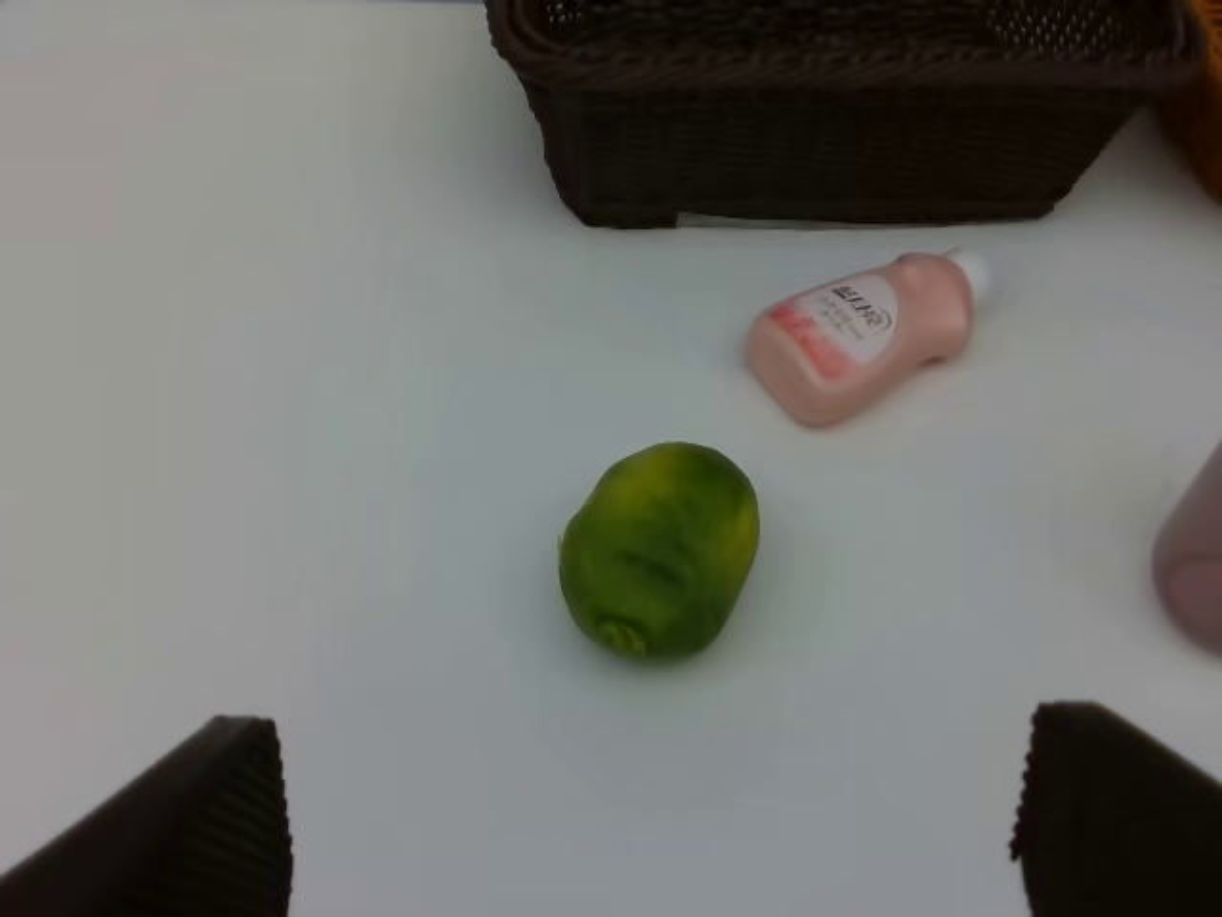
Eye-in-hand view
The 3D distance between the green fruit @ (659, 551) and the dark basket @ (841, 106) comes to 19.9 centimetres.
In this photo, of the green fruit @ (659, 551) and the dark basket @ (841, 106), the one closer to the camera is the green fruit.
The green fruit @ (659, 551) is roughly 5.8 centimetres across.
The estimated depth of the pink bottle @ (863, 339) from the camera is 43.5 centimetres.
